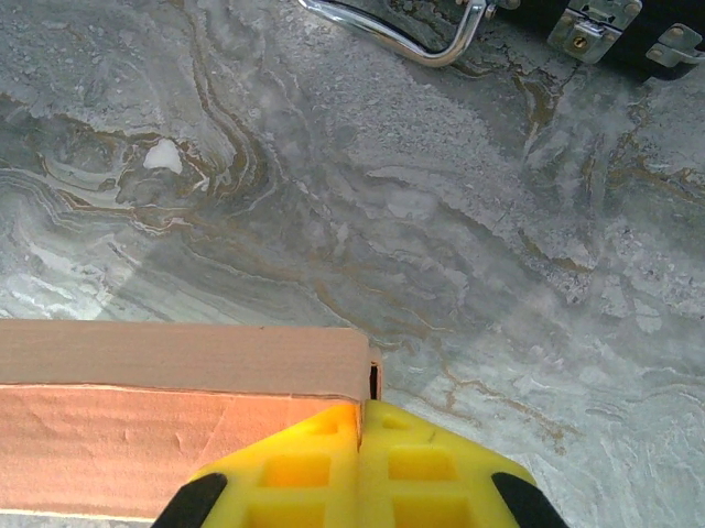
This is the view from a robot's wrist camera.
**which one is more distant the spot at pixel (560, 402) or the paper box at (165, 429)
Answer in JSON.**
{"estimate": "spot at pixel (560, 402)"}

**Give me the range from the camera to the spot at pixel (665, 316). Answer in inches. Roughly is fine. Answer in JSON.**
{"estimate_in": 8}

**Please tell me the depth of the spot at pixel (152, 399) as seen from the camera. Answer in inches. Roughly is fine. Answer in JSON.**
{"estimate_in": 4}

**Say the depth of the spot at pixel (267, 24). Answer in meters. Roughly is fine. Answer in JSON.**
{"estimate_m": 0.24}

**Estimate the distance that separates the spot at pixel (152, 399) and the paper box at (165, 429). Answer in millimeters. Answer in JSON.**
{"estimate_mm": 8}

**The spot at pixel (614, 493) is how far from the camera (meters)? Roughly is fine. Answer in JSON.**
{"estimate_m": 0.19}

